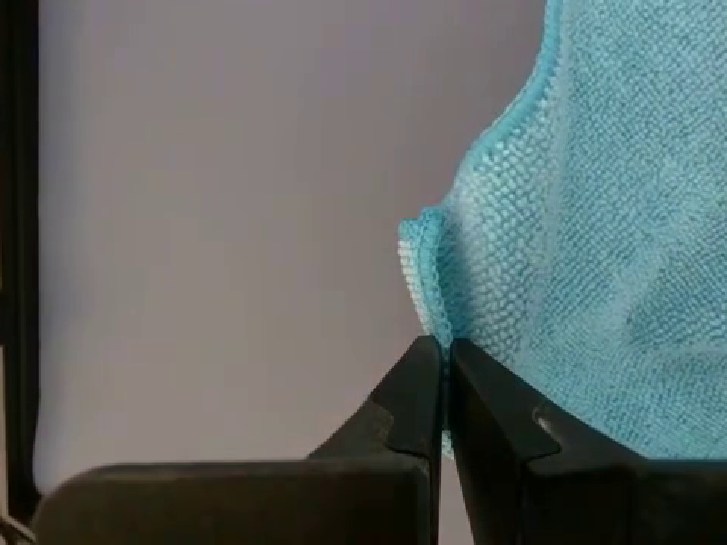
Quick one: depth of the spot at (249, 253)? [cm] approximately 19.8 centimetres
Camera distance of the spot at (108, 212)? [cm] approximately 22.2 centimetres
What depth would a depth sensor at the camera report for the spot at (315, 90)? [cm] approximately 16.7 centimetres
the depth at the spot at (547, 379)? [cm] approximately 11.7 centimetres
